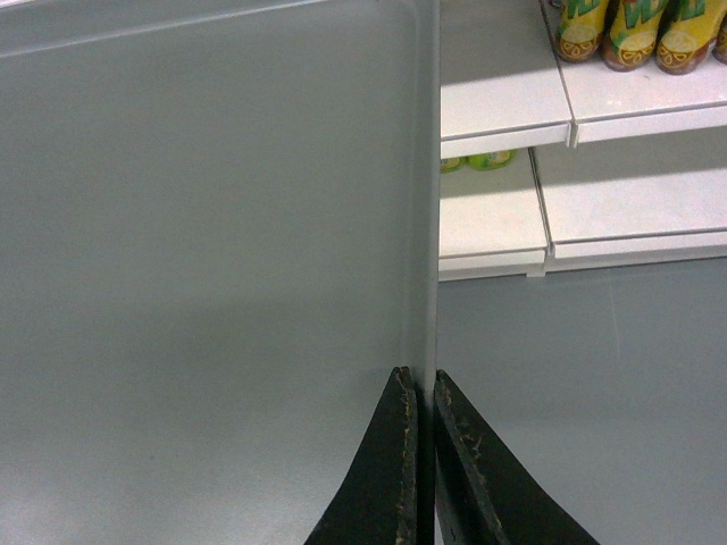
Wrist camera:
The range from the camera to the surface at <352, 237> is 0.126 m.
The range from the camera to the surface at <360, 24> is 0.163 m.
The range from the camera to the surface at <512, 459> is 0.072 m.
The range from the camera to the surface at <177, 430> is 0.112 m.
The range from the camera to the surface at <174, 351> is 0.122 m.
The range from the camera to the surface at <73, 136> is 0.169 m.
